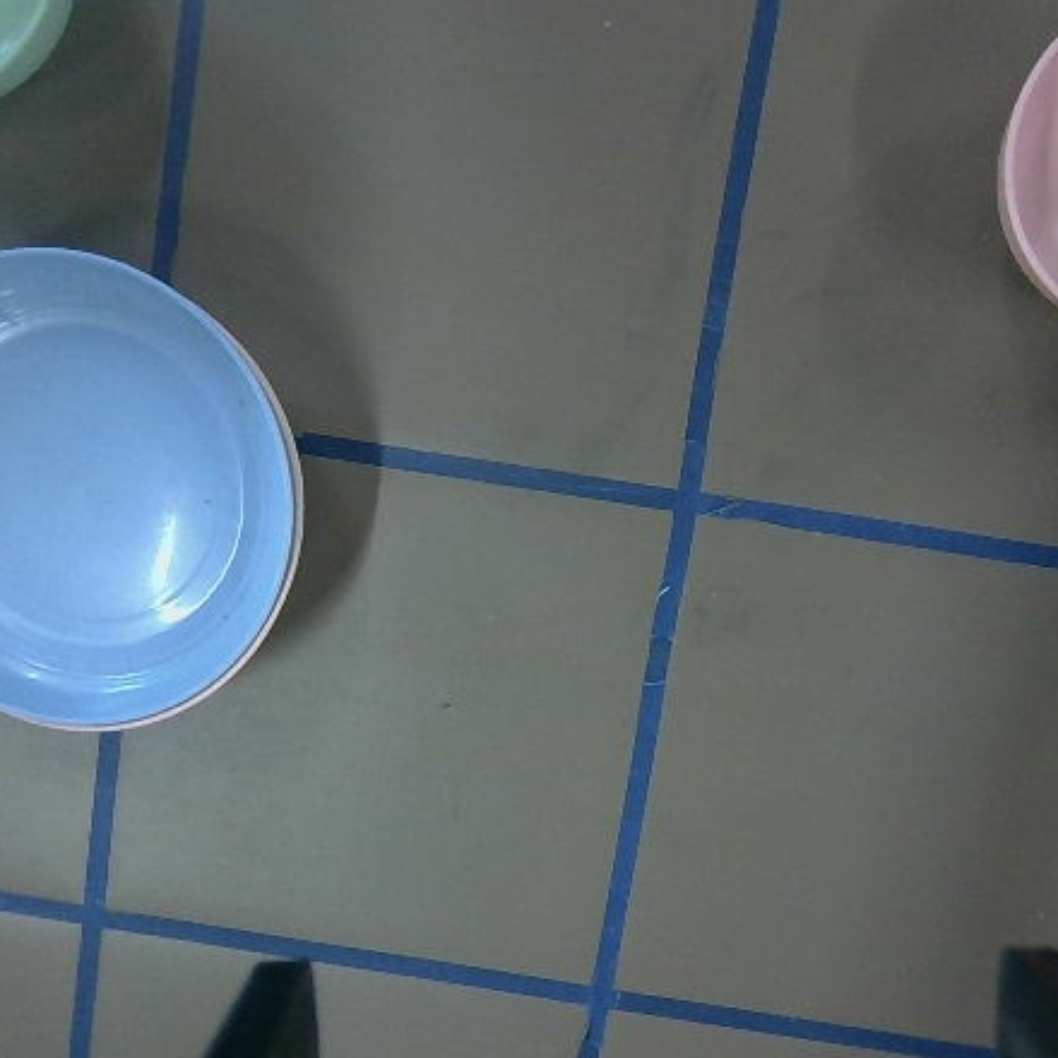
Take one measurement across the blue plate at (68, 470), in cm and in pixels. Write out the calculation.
Actual size ≈ 20.3 cm
Edges: (68, 251), (68, 727)
Size in pixels = 727 − 251 = 476 px
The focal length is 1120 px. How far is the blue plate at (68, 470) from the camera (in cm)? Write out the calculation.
Distance from the camera = focal length × actual size / size in pixels = 1120 × 20.3 / 476 = 47.8 cm
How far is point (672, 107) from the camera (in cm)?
48.3
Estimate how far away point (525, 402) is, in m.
0.501
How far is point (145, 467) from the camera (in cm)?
49.8
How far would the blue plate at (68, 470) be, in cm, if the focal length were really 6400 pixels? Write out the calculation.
Distance from the camera = focal length × actual size / size in pixels = 6400 × 20.3 / 476 = 272.9 cm
